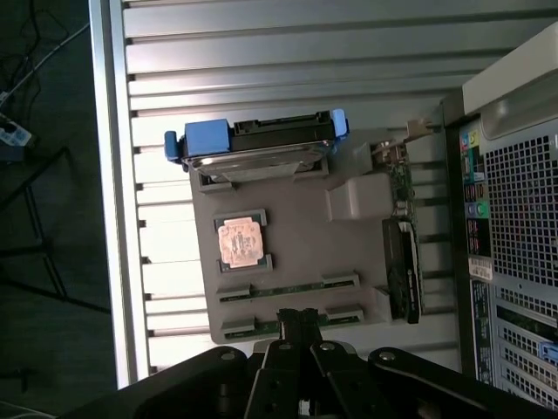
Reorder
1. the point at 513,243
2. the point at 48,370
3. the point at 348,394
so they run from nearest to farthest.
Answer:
the point at 348,394
the point at 513,243
the point at 48,370

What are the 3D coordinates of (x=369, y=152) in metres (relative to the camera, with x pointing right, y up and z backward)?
(0.087, 0.058, -0.326)

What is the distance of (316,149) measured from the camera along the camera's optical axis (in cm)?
23.2

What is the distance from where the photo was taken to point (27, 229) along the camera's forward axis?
3.769 feet

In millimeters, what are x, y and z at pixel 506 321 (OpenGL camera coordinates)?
(223, -105, -331)

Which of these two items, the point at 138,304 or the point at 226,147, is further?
the point at 138,304

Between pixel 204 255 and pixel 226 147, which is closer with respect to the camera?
pixel 226 147

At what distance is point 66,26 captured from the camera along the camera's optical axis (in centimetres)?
118.0

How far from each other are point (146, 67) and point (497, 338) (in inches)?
18.36

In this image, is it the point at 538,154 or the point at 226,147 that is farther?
the point at 538,154

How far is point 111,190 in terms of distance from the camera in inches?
14.47

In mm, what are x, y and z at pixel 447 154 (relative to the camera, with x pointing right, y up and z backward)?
(177, 61, -356)

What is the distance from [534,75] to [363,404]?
0.261 metres

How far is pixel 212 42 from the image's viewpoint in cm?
37.2

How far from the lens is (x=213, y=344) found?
37.0cm

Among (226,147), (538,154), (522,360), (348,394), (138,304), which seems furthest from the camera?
(138,304)

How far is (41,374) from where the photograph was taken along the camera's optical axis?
1.173 m

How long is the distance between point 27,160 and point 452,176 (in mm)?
1329

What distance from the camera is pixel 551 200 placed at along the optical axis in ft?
0.816

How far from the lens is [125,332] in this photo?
1.209 feet

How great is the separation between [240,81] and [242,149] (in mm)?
187

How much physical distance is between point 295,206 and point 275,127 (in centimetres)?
15.3

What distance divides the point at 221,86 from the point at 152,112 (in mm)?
81
